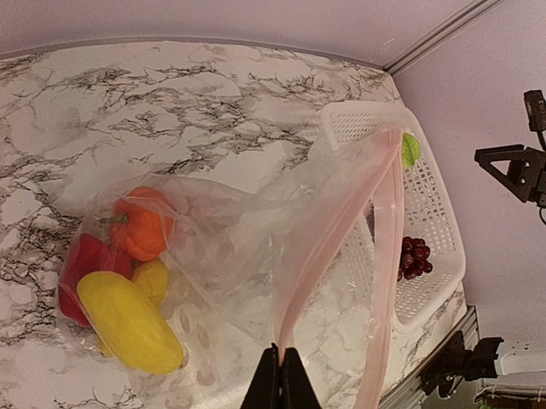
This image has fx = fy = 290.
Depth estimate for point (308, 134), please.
49.2 centimeters

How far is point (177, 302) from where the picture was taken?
31.8 centimeters

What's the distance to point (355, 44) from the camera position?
59.8 centimeters

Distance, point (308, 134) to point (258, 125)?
9.6 centimeters

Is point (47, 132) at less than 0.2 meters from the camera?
no

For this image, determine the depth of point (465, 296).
67.2 centimeters

